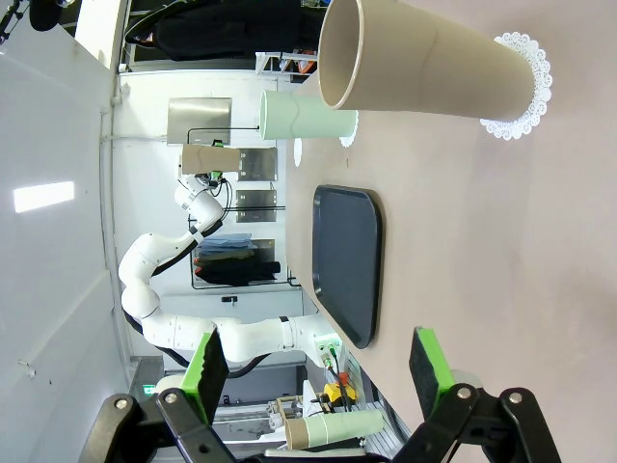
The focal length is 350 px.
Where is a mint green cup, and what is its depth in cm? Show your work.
Pixel: (304, 114)
Opposite edges: (308, 96), (308, 138)
Apparent size = 138 - 96 = 42 px
Physical size ≈ 7.2 cm
Distance from the camera = focal length * physical size / apparent size = 350 * 7.2 / 42 = 60.0 cm
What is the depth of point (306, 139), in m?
0.909
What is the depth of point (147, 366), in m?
4.319
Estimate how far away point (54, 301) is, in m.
2.343
